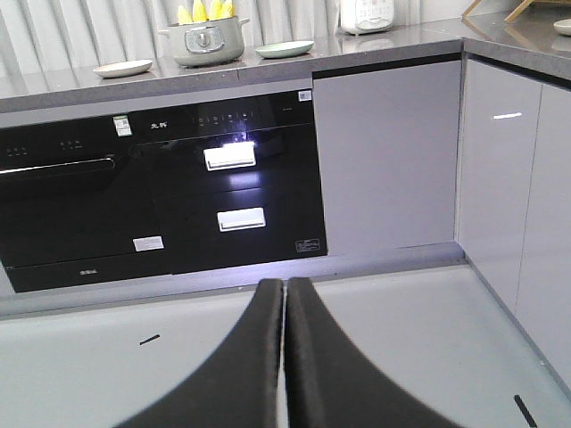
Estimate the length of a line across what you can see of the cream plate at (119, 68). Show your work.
Actual size ≈ 17.4 cm
Edge pixels: (96, 72), (150, 65)
Size in the image = √((150 − 96)² + (72 − 65)²) = 54 px
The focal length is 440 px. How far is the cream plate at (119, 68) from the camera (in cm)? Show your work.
Depth = focal length × actual size ÷ size in the image = 440 × 17.4 ÷ 54 = 141.8 cm
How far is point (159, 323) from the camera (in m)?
1.59
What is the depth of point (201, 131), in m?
1.43
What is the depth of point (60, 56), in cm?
193.2
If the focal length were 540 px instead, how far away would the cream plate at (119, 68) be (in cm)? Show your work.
Depth = focal length × actual size ÷ size in the image = 540 × 17.4 ÷ 54 = 174.0 cm
